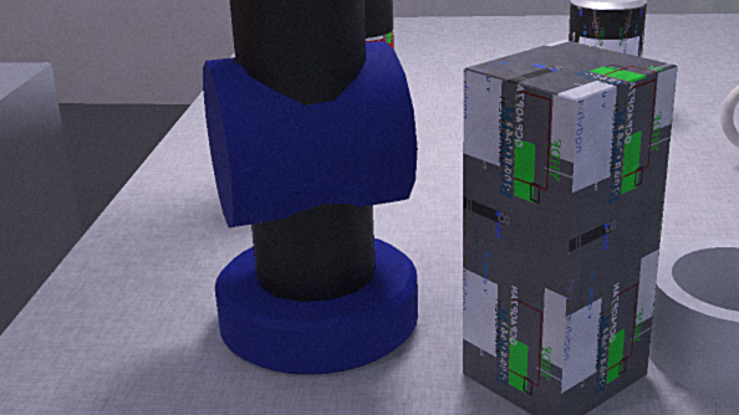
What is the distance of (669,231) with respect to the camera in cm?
68.7

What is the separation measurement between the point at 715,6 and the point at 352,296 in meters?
2.42

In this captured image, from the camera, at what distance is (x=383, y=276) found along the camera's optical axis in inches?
22.42

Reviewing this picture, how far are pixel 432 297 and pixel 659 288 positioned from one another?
153mm

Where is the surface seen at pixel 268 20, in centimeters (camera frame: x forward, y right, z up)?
(48.1, -5.1, 9.3)

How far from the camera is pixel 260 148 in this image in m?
0.49

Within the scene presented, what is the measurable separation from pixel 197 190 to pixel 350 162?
313 millimetres

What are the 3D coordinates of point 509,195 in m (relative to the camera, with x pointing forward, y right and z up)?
(0.462, 0.068, 0.006)

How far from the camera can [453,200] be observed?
0.75 metres

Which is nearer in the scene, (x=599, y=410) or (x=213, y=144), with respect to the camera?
(x=599, y=410)

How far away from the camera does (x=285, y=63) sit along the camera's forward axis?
0.49m

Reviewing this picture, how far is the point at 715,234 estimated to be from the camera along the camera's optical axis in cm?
68.0

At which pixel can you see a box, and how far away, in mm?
[562,223], 440 mm

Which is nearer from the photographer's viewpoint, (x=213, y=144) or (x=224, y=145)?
(x=224, y=145)

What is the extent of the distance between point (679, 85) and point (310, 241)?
0.61 m

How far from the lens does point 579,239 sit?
1.457 ft

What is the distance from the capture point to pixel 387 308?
540mm
